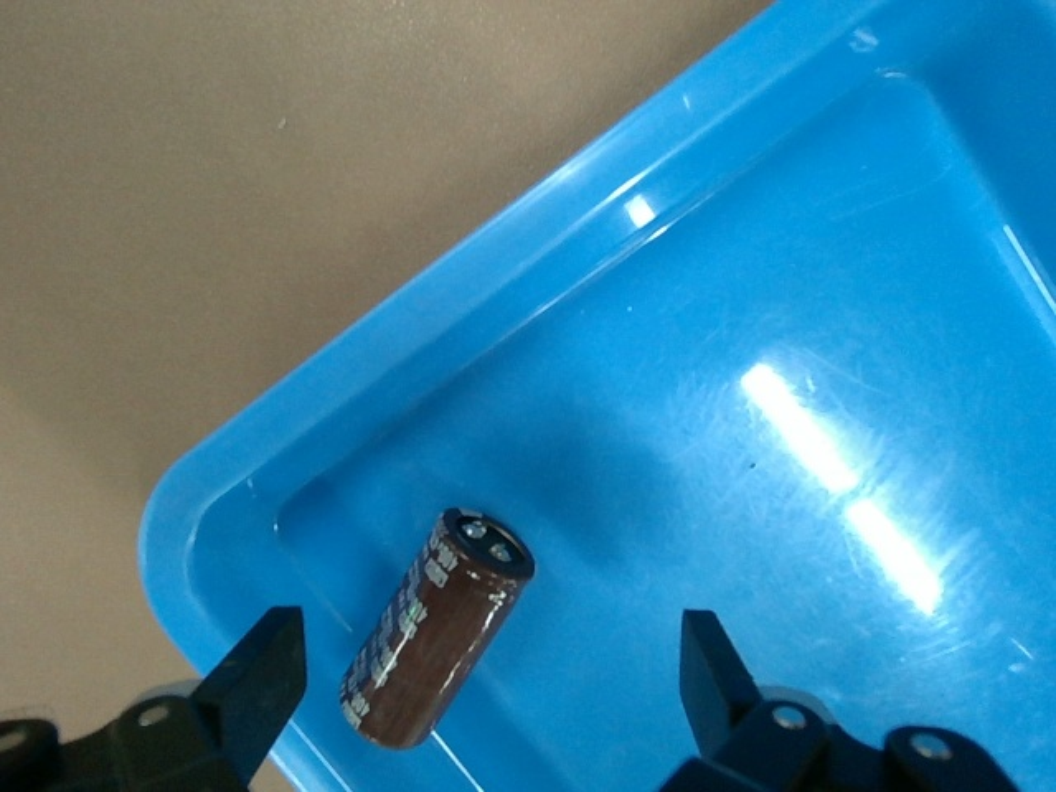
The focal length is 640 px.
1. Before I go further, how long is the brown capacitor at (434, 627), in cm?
7 cm
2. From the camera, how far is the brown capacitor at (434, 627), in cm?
16 cm
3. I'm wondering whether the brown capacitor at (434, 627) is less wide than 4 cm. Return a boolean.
True
